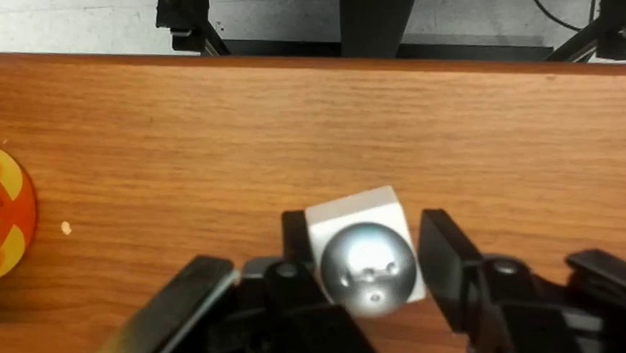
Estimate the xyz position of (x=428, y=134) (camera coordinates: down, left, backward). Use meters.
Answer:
(-0.016, -0.045, -0.212)

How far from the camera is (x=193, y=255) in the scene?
0.218 metres

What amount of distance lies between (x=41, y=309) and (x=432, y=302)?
0.166 meters

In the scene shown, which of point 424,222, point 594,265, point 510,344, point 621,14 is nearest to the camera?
point 510,344

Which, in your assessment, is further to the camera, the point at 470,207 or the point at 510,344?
the point at 470,207

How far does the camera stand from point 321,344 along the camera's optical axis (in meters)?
0.092

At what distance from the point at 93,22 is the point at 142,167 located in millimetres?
884

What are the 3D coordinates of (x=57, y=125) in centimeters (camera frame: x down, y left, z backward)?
(-2.3, 11.2, -22.5)

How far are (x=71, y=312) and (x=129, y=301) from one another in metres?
0.027

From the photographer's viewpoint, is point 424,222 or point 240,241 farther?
point 240,241

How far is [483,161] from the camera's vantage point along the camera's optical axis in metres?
0.210

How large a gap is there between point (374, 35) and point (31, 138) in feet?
1.320

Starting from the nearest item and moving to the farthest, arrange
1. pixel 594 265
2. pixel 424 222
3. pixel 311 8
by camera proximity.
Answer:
pixel 594 265 → pixel 424 222 → pixel 311 8

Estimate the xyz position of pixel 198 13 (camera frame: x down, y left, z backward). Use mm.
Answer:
(-104, 74, -334)

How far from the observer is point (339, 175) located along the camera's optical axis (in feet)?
0.702

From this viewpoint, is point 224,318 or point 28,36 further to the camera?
point 28,36

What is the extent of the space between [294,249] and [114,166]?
0.118 meters

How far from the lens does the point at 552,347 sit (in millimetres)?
93

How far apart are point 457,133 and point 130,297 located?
15.1 centimetres

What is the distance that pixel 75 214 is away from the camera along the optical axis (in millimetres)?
223

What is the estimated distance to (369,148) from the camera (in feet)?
0.700

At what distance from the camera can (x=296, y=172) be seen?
215mm

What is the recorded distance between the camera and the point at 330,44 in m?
0.925
